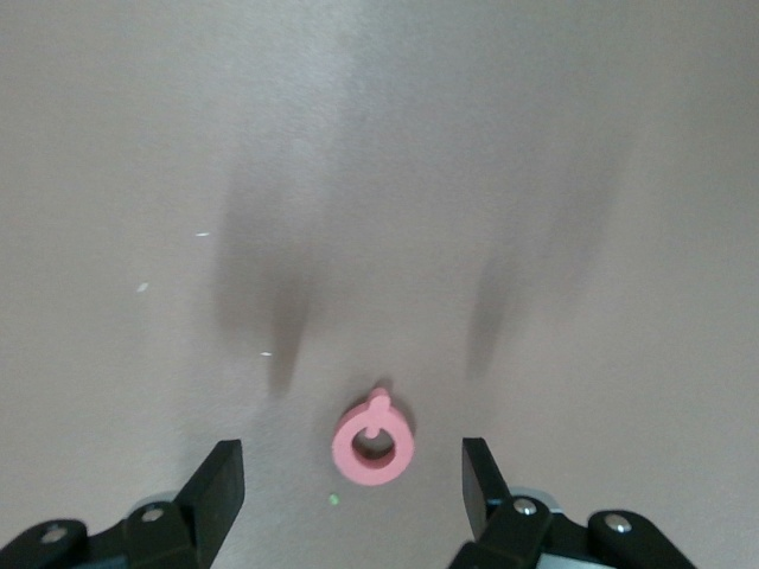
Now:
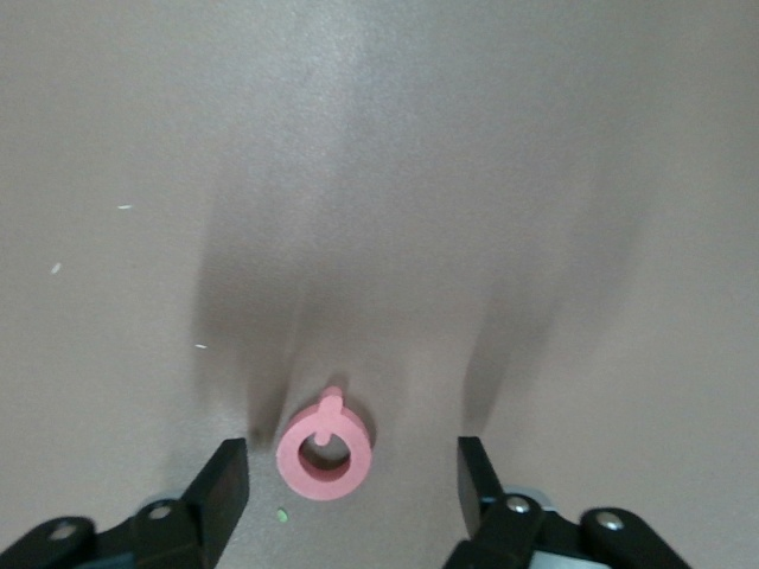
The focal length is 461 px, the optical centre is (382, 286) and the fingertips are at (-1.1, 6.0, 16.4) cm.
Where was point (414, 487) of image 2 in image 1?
[448, 474]
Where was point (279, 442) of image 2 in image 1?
[334, 436]
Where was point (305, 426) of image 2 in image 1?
[358, 422]
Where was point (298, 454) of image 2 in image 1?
[350, 446]
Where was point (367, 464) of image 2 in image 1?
[409, 453]
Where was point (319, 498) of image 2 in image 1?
[367, 484]
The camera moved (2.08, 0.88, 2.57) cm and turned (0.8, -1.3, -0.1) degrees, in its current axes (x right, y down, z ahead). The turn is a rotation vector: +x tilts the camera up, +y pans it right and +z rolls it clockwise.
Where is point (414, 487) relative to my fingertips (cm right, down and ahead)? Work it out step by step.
Same point in image 1: (448, 474)
Lens distortion: small
With the camera's turn undone = (448, 474) rotated by (-0.8, 1.3, 0.1) degrees = (459, 482)
Disparity in x = 459 − 414 = 45 px
Pixels from centre = 459 − 382 = 77 px
Depth = (focal length × move right − pixels from centre × move ahead) ÷ disparity = (461 × 2.08 − 77 × 2.57) ÷ 45 = (958.88 − 197.89) ÷ 45 = 760.99 ÷ 45 = 16.9 cm
Right of the camera = (x − centre x) × depth ÷ focal length = (414 − 382) × 16.9 ÷ 461 = 1.2 cm
Down from the camera = (y − centre y) × depth ÷ focal length = (487 − 286) × 16.9 ÷ 461 = 7.4 cm
From the fingertips = (right, down, depth) − fingertips = (1.2, 7.4, 16.9) − (-1.1, 6.0, 16.4) = (2.3, 1.4, 0.5) cm
If I closed now, would that point be between the fingertips? maybe
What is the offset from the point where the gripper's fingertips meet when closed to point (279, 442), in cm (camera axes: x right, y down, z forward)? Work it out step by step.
Same point in image 1: (334, 436)
Lens distortion: small
With the camera's turn undone = (334, 436) rotated by (-0.8, 1.3, 0.1) degrees = (344, 443)
Disparity in x = 344 − 279 = 65 px
Pixels from centre = 344 − 382 = -38 px
Depth = (focal length × move right − pixels from centre × move ahead) ÷ disparity = (461 × 2.08 − (-38) × 2.57) ÷ 65 = (958.88 − (-97.66)) ÷ 65 = 1056.54 ÷ 65 = 16.3 cm
Right of the camera = (x − centre x) × depth ÷ focal length = (279 − 382) × 16.3 ÷ 461 = -3.6 cm
Down from the camera = (y − centre y) × depth ÷ focal length = (442 − 286) × 16.3 ÷ 461 = 5.5 cm
From the fingertips = (right, down, depth) − fingertips = (-3.6, 5.5, 16.3) − (-1.1, 6.0, 16.4) = (-2.5, -0.5, -0.1) cm
If I closed now, would that point be between the fingertips? maybe
